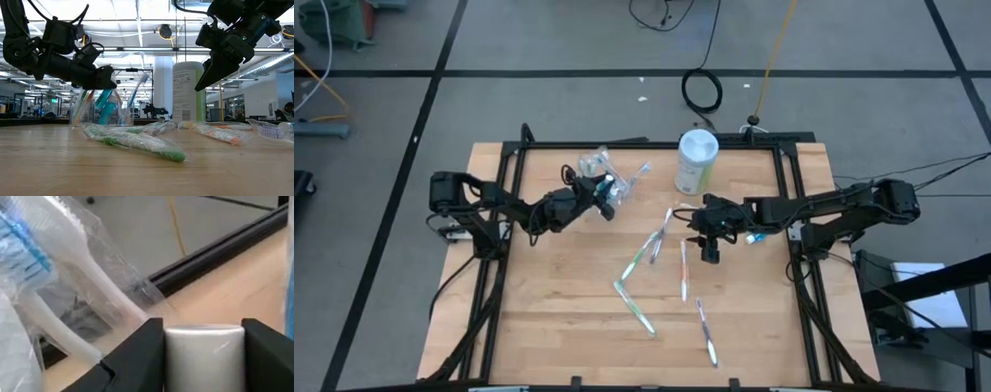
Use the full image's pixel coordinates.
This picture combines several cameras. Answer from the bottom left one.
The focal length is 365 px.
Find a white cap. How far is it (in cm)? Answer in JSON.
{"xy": [201, 360], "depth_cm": 9.2}
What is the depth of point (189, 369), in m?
0.09
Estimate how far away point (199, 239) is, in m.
2.53
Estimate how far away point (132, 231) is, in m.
2.77
